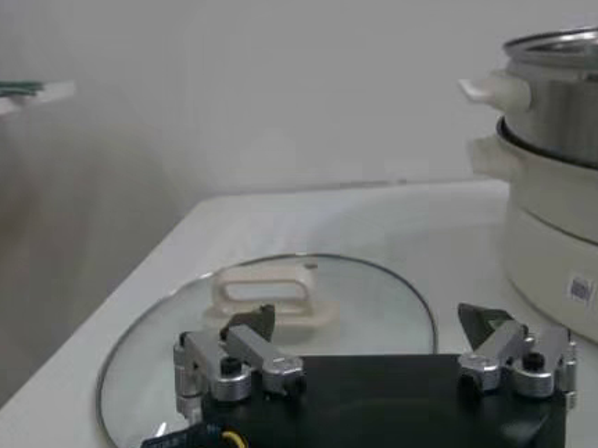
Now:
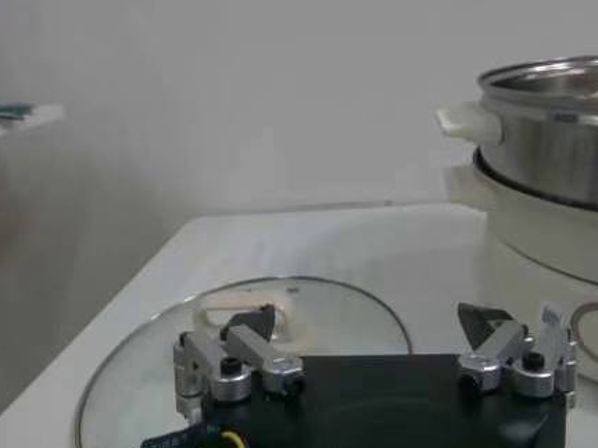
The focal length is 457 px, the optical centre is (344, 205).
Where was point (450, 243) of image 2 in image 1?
[468, 220]
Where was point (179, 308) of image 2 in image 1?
[197, 284]
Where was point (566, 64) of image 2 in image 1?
[594, 33]
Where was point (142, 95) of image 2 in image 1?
[152, 73]
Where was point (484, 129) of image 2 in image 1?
[512, 95]
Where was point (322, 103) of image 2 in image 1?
[336, 79]
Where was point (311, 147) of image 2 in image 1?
[324, 125]
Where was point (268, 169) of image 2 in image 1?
[281, 148]
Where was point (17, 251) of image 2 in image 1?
[30, 233]
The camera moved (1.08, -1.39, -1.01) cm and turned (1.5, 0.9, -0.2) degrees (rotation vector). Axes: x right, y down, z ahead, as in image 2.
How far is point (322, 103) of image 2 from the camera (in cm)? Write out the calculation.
Match in image 1: (336, 79)
Lens distortion: small
Without the rotation = (336, 79) rotated by (-1.5, -0.9, 0.2) degrees = (329, 92)
Parallax in y = 92 - 103 = -11 px
Pixels from centre = 92 - 205 = -113 px
Depth = (focal length * move down - pixels from centre * move ahead) / parallax = (457 * (-1.39) - (-113) * (-1.01)) / (-11) = (-635.23 - 114.13) / (-11) = -749.36 / (-11) = 68.1 cm
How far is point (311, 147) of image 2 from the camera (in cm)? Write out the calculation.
Match in image 1: (324, 125)
Lens distortion: small
Without the rotation = (324, 125) rotated by (-1.5, -0.9, 0.2) degrees = (317, 137)
Parallax in y = 137 - 147 = -10 px
Pixels from centre = 137 - 205 = -68 px
Depth = (focal length * move down - pixels from centre * move ahead) / parallax = (457 * (-1.39) - (-68) * (-1.01)) / (-10) = (-635.23 - 68.68) / (-10) = -703.91 / (-10) = 70.4 cm
